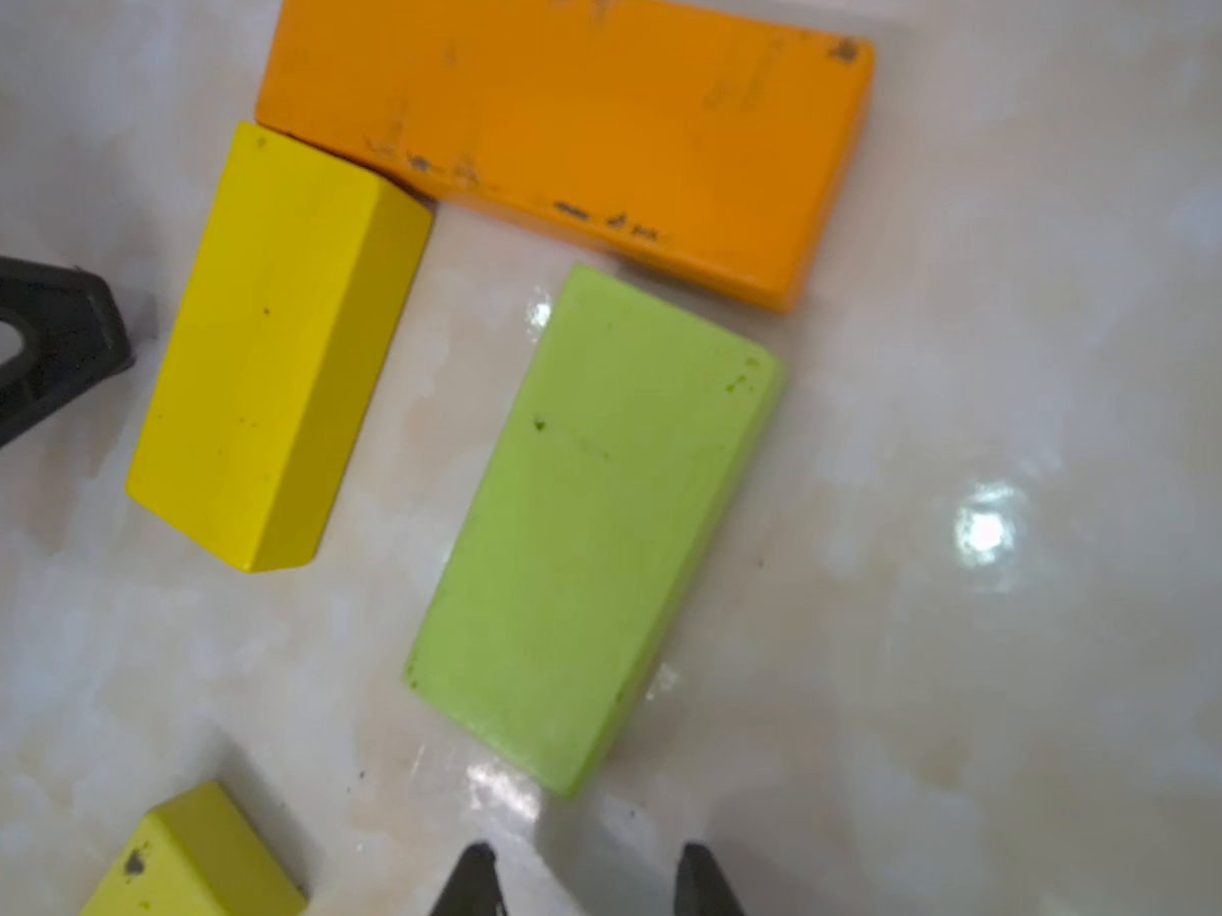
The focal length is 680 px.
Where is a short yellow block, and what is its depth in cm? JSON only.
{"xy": [311, 243], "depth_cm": 10.2}
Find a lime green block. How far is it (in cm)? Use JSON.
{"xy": [648, 395], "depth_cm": 8.6}
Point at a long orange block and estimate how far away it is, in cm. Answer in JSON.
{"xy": [648, 125], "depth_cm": 8.6}
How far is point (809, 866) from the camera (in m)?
0.09
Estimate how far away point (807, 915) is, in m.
0.09
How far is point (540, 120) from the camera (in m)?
0.09
